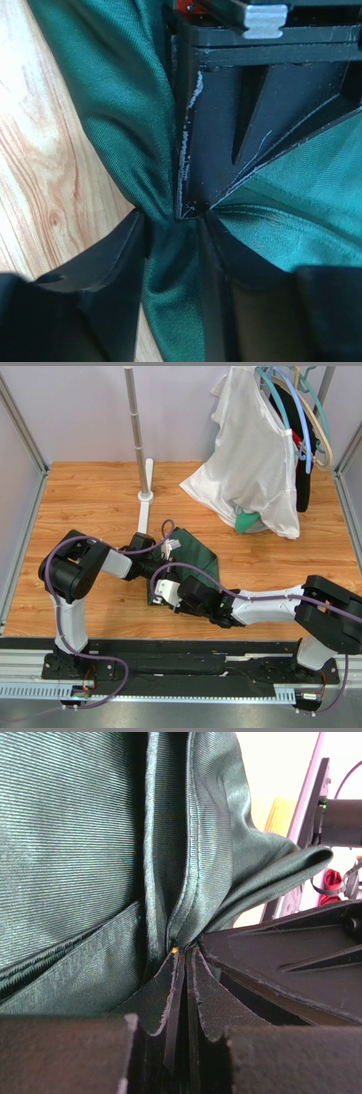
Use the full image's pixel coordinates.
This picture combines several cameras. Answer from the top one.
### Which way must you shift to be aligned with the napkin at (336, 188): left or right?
right

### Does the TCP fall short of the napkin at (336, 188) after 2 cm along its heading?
yes

